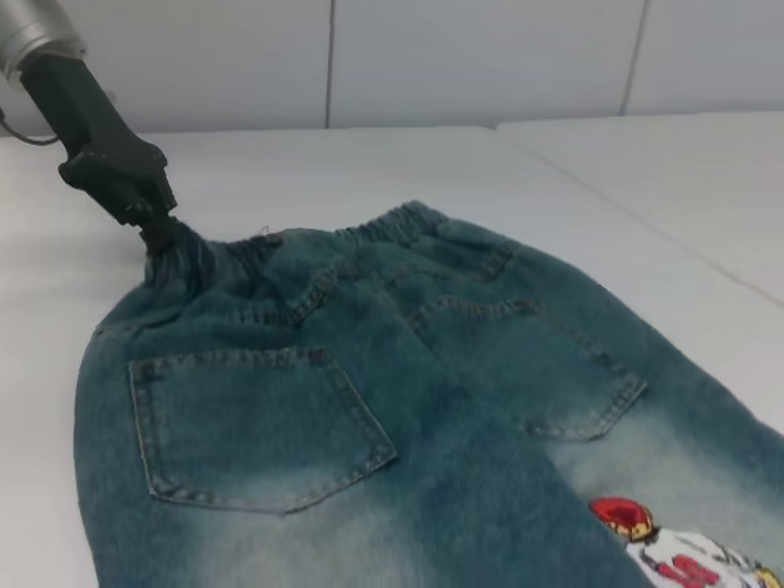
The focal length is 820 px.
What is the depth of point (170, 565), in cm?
35.2
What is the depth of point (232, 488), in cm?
39.3
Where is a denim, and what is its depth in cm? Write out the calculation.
Position in the image: (402, 399)
Endpoints: (77, 396), (730, 394)
Apparent span = sqrt((730 - 77)^2 + (396 - 394)^2) = 653 px
Actual span: about 37.0 cm
Distance from the camera = focal length * actual span / apparent span = 820 * 37.0 / 653 = 46.5 cm
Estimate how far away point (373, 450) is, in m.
0.422
